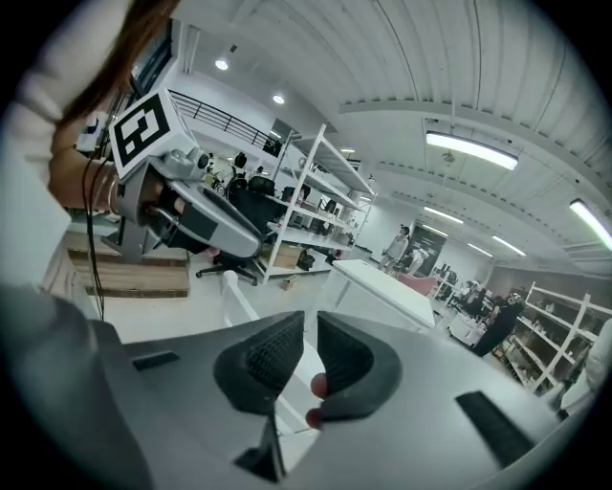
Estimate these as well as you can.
Query: Which of point (x=268, y=140) and the chair at (x=238, y=299) is at the front, depth-wise?
Result: chair at (x=238, y=299)
Query: Which of point (x=281, y=128) and point (x=269, y=281) is at the front, depth-wise?
Result: point (x=269, y=281)
Query: Which of point (x=426, y=322) and point (x=425, y=302) is at the front, depth-wise?
Result: point (x=426, y=322)
Query: Along the viewing direction, how far away is point (x=437, y=239) (feet)? Digits only.
Result: 14.7
Query: What's the depth of point (x=228, y=132) in this frame (feet)? Digits only.
Result: 16.7
